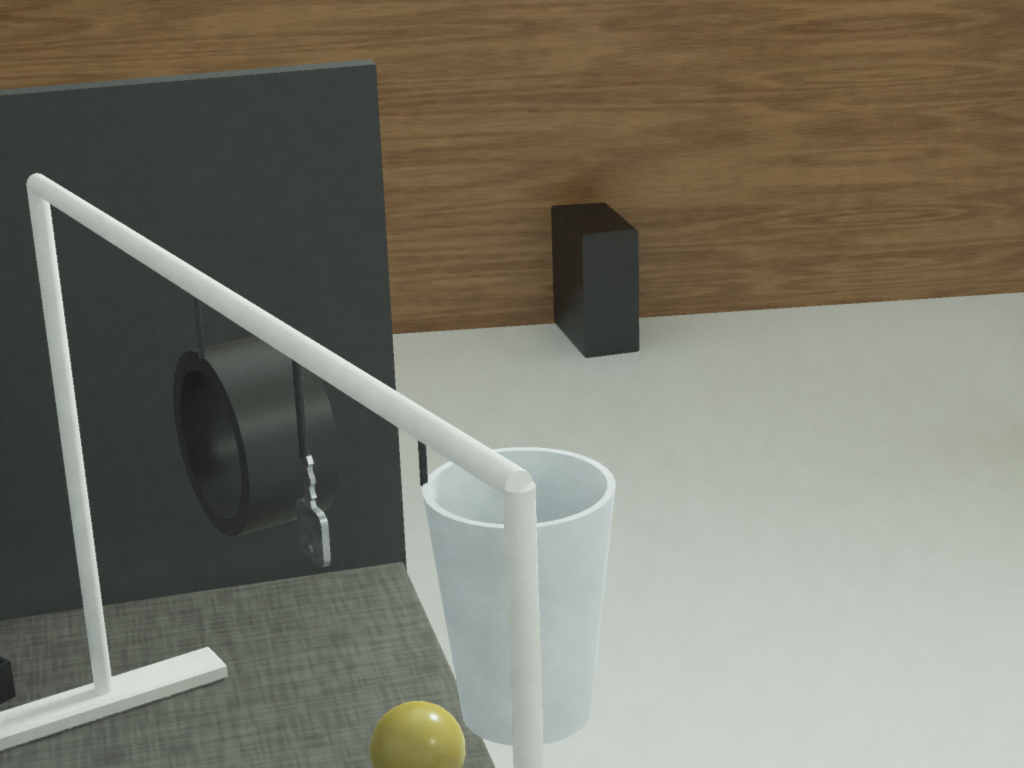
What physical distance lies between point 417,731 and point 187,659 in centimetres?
23.2

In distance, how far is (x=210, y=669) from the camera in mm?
1197

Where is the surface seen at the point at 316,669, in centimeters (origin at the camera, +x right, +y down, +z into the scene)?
(-13.2, 19.2, 121.5)

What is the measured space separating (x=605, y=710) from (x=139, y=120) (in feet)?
4.526

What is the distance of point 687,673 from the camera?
249.5cm

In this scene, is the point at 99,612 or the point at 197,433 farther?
the point at 99,612

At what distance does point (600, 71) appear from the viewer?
3678mm

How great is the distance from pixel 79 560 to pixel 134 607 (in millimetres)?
178

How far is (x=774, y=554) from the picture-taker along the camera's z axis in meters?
2.822

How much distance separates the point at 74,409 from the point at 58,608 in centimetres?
30.2

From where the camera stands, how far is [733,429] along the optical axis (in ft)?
10.802

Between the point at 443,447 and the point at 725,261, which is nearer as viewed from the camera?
the point at 443,447

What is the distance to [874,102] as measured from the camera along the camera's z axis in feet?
12.345

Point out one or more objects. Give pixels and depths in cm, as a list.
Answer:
- key (312, 520): 80.3 cm

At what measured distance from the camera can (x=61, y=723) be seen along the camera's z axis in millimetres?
1148

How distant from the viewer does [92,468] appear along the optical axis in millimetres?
1319

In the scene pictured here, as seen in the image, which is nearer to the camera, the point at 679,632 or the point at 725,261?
the point at 679,632

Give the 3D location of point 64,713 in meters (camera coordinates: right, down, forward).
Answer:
(-0.285, 0.210, 1.149)
